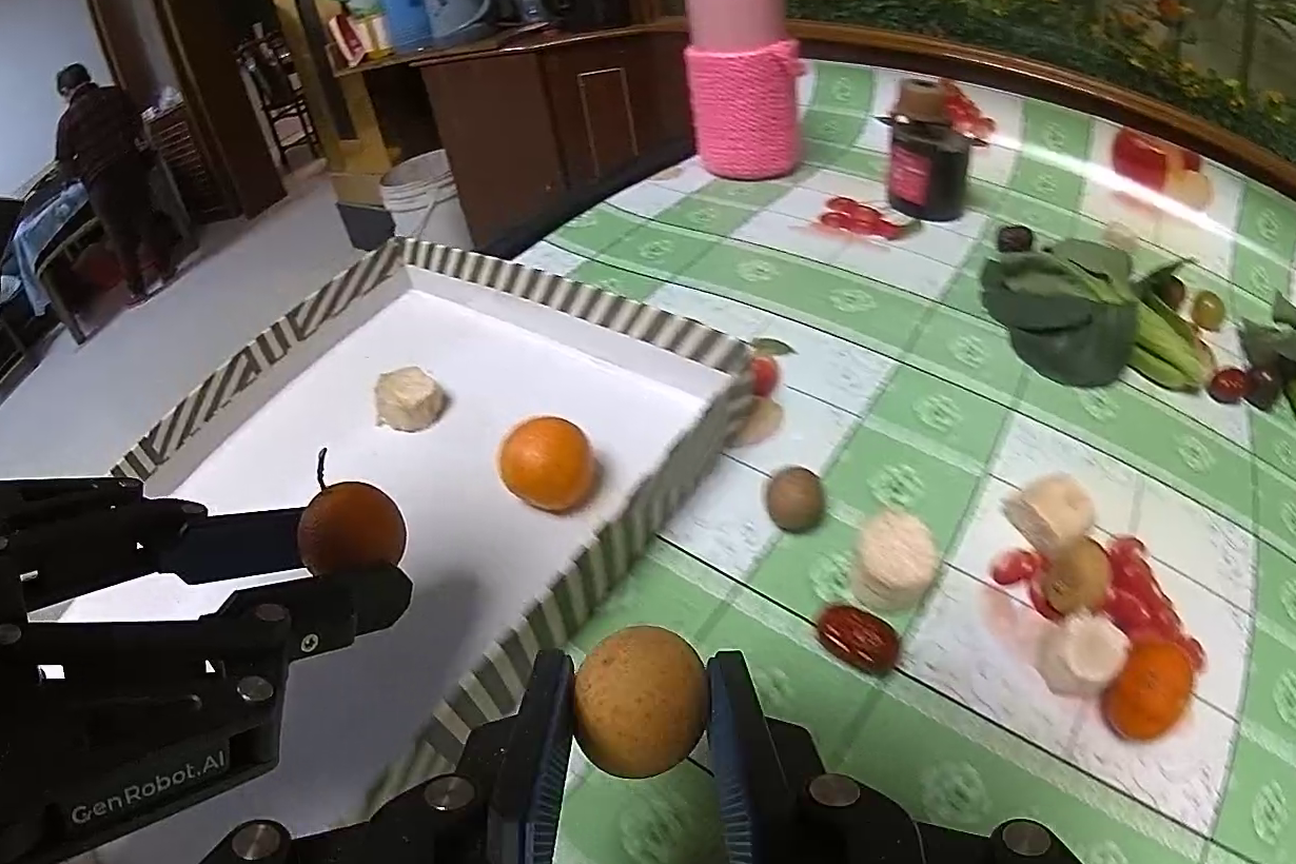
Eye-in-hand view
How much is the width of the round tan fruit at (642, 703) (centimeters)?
Maybe 2.3 centimeters.

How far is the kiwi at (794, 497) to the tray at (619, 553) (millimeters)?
Somewhere around 62 millimeters.

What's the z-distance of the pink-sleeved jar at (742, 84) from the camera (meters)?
Depth: 0.364 meters.

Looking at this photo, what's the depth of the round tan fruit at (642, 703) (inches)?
Maybe 4.0 inches.

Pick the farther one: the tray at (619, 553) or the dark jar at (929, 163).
I think the dark jar.

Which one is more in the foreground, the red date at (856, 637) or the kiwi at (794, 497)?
Pretty sure it's the red date.

